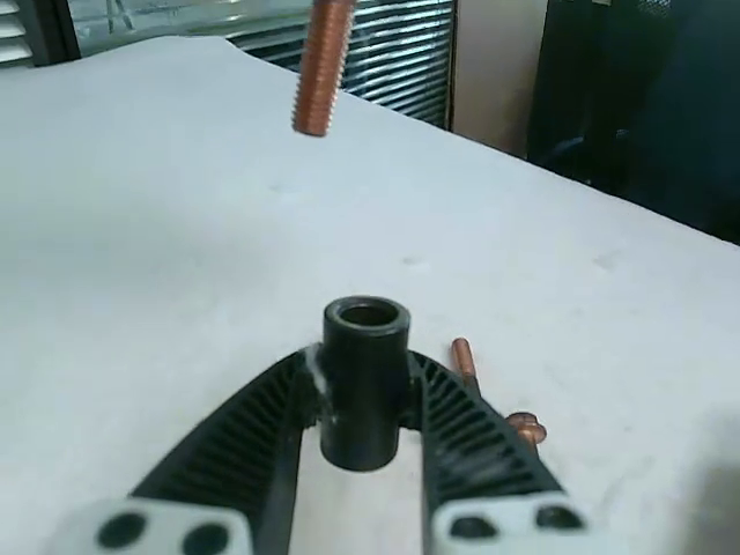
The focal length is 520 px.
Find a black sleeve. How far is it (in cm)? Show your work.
Location: (367, 335)
Edges: (358, 296), (358, 471)
Size in pixels = 471 - 296 = 175 px
Actual size ~ 4.1 cm
Depth = focal length * actual size / size in pixels = 520 * 4.1 / 175 = 12.2 cm
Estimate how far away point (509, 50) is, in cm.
155.5
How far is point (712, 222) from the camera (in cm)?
47.1
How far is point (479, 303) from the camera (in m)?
0.317
